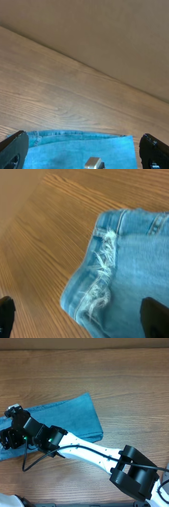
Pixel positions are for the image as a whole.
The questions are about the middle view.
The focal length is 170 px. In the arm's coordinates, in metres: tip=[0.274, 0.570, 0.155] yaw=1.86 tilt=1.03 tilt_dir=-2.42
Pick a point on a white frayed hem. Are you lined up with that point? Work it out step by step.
White frayed hem: at (101, 270)
Spot straight below the gripper: (149, 318)
Gap right in the picture ≈ -0.047 m
Gap up in the picture ≈ 0.063 m
Picture right, in the arm's axes = (cos(yaw), sin(yaw)) = (cos(1.86), sin(1.86)) = (-0.285, 0.958)
Picture up, in the arm's axes = (-sin(yaw), cos(yaw)) = (-0.958, -0.285)
Move = gap right · picture right + gap up · picture up = -0.047 · (-0.285, 0.958) + 0.063 · (-0.958, -0.285) = (-0.047, -0.063) m
Target = tip + move = (0.274, 0.570) + (-0.047, -0.063) = (0.227, 0.507) m
Length of the move = √((-0.047)² + (-0.063)²) = 0.079 m
Lined up (within 0.02 m)? 0.079 ≥ 0.02, so no
